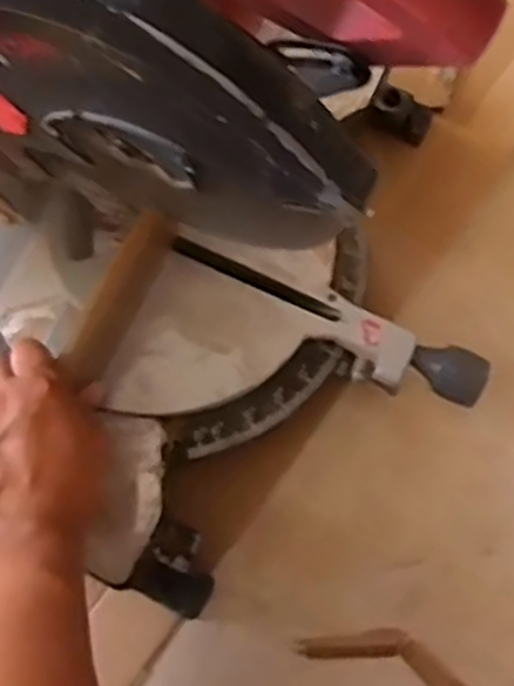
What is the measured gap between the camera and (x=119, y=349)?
1.895 ft

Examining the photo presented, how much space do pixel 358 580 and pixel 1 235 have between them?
1.201ft

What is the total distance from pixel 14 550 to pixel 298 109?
0.26 m

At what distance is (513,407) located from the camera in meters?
0.65

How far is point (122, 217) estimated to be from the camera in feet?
1.92

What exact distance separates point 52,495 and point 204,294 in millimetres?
189

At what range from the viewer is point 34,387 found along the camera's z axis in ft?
1.58

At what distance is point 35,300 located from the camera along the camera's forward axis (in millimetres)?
587

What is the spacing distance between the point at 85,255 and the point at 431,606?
359 mm

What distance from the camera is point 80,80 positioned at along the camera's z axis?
0.36 metres

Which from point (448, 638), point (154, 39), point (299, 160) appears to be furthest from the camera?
point (448, 638)

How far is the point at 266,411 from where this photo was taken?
1.976 ft

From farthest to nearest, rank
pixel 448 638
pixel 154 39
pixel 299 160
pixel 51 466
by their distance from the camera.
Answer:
pixel 448 638 → pixel 51 466 → pixel 299 160 → pixel 154 39

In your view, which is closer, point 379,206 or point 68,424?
point 68,424

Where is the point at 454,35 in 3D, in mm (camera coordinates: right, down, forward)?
(81, -126, 322)

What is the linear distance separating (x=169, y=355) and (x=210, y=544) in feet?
0.49

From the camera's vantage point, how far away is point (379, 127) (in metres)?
0.69

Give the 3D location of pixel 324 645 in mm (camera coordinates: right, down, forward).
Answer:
(48, 210, 622)

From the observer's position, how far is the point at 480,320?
652 millimetres

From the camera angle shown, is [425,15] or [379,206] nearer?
[425,15]

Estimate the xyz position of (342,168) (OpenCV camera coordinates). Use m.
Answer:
(0.036, -0.074, 0.340)

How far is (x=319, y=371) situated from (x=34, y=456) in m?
0.23
